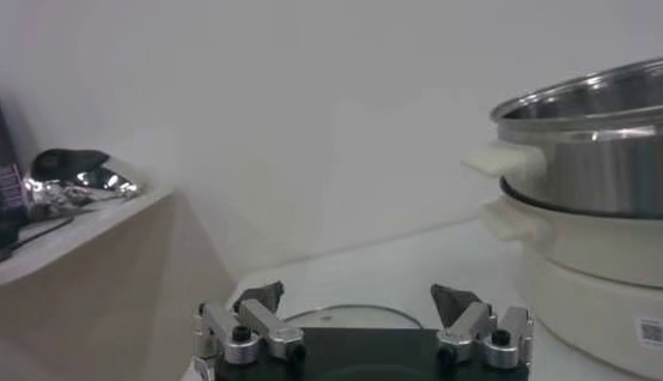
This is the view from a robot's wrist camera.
whats closer to the camera the steamer seen at (631, 140) or point (461, 106)
Use a full sentence. Answer: Of the steamer seen at (631, 140) and point (461, 106), the shallower in depth is the steamer seen at (631, 140).
Which has more distance from the camera: point (247, 211) or point (584, 312)? Use a full sentence. Answer: Of point (584, 312) and point (247, 211), the camera is farther from point (247, 211).
Find the distance between point (221, 92) and the camera. In centimeters, please. Use a full sentence. Answer: In this image, the depth of point (221, 92) is roughly 69.8 cm.
For this image, determine the depth of point (196, 100). In centimeters, please. Use a full sentence. Answer: Relative to the camera, point (196, 100) sits at a depth of 70.4 cm.
What's the camera depth reading for point (353, 20)? In centimeters, please. Use a full sentence. Answer: From the look of it, point (353, 20) is 65.4 cm from the camera.
